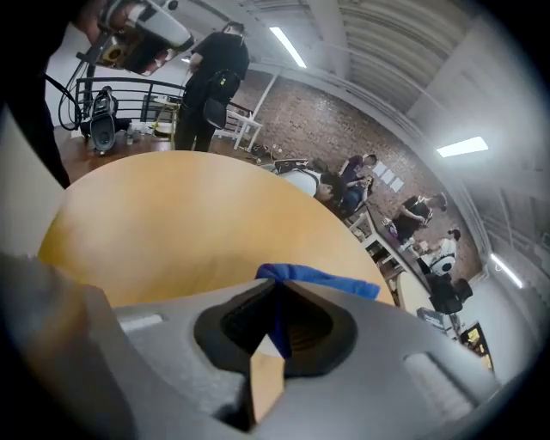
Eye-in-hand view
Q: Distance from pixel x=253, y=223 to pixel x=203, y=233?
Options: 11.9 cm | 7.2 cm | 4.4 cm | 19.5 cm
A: 11.9 cm
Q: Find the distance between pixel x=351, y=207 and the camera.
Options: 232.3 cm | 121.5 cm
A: 232.3 cm
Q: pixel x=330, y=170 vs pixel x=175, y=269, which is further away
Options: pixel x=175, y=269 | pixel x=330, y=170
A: pixel x=330, y=170
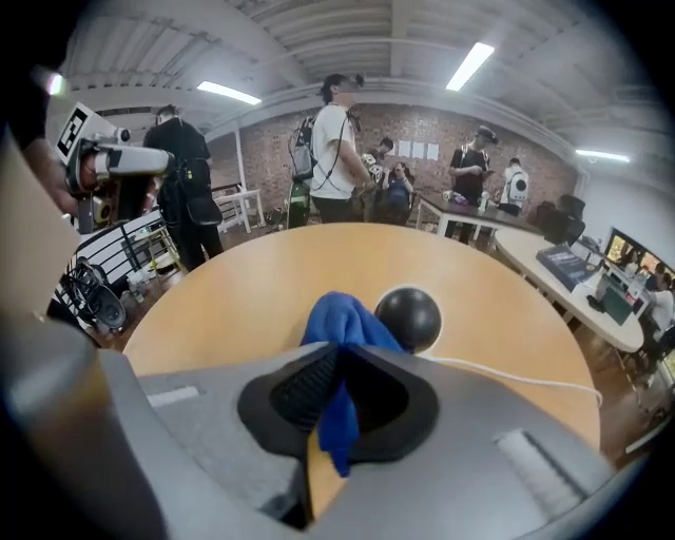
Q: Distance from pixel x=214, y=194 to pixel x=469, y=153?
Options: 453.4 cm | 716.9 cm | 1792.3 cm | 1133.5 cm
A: 453.4 cm
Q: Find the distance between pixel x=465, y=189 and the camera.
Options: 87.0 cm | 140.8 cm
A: 140.8 cm
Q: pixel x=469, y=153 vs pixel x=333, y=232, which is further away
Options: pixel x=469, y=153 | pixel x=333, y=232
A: pixel x=469, y=153
